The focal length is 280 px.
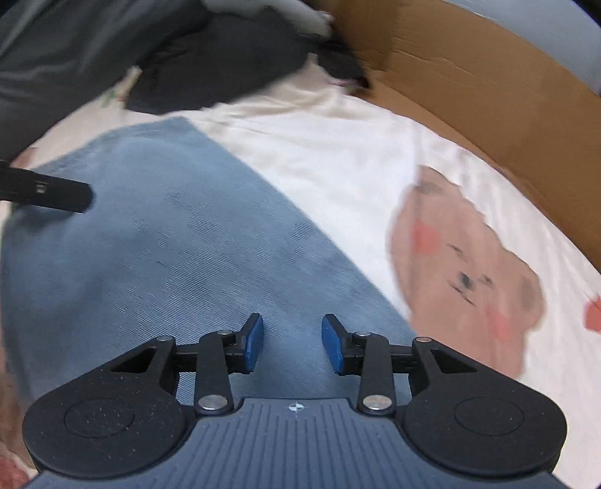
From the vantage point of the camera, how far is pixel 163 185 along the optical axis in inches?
7.77

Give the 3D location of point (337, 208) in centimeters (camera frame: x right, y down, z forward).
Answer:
(3.4, -4.4, 24.4)

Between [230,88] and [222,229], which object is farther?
[230,88]

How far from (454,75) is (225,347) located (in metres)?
0.517

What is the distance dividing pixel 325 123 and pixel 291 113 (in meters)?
0.046

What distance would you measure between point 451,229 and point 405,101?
32.6cm

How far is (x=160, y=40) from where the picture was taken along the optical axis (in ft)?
1.014

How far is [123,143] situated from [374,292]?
0.824ft

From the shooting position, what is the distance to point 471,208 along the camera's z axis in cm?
26.3

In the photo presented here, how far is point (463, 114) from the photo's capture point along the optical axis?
0.380 metres

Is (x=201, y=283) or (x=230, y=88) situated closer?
(x=201, y=283)

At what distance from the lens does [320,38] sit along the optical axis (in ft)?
0.999

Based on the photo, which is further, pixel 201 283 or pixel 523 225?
pixel 523 225

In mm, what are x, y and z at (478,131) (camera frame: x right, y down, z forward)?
(305, -214, 373)

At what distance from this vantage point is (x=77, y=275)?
0.164m

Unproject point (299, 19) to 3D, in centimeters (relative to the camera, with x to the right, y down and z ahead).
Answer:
(0.2, -36.8, 32.2)

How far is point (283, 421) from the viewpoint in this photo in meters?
0.050

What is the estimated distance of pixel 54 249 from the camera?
16.4cm

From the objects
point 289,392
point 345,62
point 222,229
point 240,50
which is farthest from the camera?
point 345,62

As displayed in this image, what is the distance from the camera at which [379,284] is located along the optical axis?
0.207 m

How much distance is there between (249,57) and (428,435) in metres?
0.400

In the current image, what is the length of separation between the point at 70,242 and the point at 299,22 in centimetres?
42.3

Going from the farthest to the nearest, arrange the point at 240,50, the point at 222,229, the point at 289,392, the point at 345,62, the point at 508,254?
the point at 345,62 → the point at 240,50 → the point at 508,254 → the point at 222,229 → the point at 289,392
